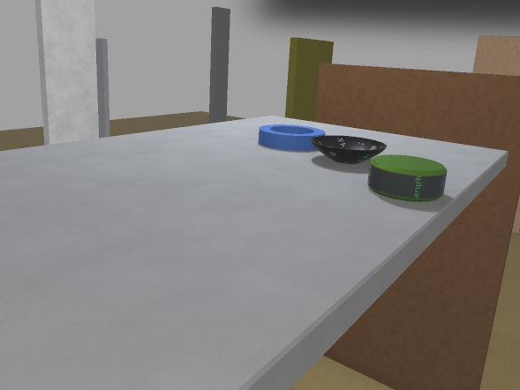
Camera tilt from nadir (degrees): 72
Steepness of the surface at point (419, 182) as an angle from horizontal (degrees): 90
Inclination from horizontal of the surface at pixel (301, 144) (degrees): 90
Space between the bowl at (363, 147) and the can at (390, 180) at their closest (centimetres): 5.3
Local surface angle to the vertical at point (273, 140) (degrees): 0
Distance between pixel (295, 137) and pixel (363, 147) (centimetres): 10.6
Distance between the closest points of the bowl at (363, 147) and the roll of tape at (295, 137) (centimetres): 2.0
